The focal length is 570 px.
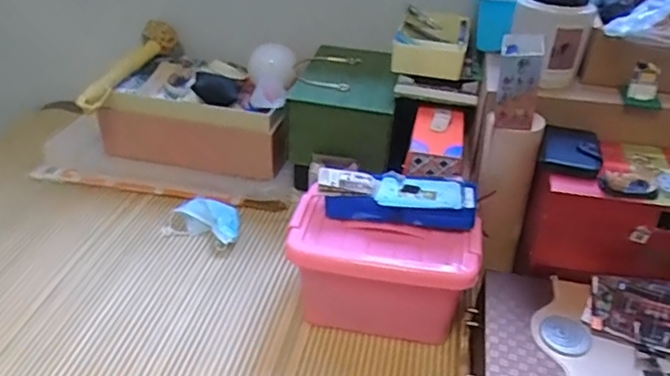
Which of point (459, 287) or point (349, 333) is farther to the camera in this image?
point (349, 333)

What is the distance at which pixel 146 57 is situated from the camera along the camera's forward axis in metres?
1.124

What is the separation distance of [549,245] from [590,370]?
17.1cm

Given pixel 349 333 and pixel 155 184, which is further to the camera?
pixel 155 184

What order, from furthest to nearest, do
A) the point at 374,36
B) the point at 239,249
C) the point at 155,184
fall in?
the point at 374,36 > the point at 155,184 > the point at 239,249

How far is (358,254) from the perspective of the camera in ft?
2.435

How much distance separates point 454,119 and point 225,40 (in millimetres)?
781

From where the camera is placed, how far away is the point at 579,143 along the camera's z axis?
0.759 metres

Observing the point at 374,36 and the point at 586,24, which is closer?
the point at 586,24

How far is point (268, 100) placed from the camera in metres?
1.021

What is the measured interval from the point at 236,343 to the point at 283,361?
0.071 meters

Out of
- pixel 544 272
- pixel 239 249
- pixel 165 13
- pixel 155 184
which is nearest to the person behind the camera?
pixel 544 272

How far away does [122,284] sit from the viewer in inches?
34.72

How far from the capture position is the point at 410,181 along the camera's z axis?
821mm

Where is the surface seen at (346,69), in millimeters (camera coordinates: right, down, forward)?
(22, -222, 1057)

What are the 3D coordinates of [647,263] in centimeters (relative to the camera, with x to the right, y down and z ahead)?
(40.8, 9.9, 73.9)

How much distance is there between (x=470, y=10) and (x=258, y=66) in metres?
0.419

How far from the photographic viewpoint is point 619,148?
2.566 feet

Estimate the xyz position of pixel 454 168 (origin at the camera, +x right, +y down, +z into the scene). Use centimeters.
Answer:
(17.8, -2.8, 84.0)

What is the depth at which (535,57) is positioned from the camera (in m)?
0.683

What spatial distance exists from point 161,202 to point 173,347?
1.178ft

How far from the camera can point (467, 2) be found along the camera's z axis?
42.93 inches

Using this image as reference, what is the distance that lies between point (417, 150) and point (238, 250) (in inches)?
13.42
